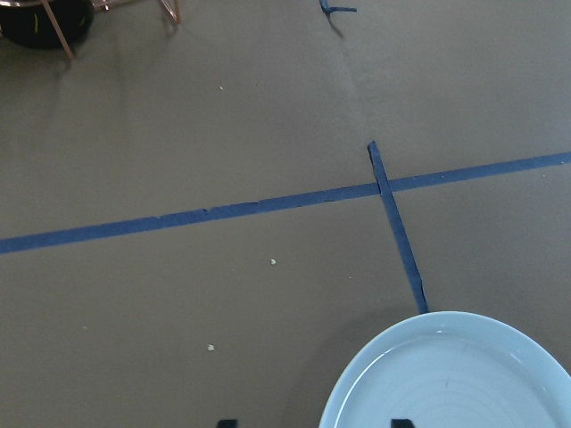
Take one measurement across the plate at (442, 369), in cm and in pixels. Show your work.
Physical span ≈ 14.5 cm
Edge pixels: (345, 370), (564, 370)
Span in pixels = 564 - 345 = 219 px
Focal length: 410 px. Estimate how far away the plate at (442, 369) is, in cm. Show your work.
Depth = focal length × physical span / span in pixels = 410 × 14.5 / 219 = 27.1 cm
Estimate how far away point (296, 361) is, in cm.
27.1
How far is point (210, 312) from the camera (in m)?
0.272
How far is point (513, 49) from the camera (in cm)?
39.8
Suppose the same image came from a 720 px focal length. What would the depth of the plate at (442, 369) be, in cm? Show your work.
Depth = focal length × physical span / span in pixels = 720 × 14.5 / 219 = 47.7 cm
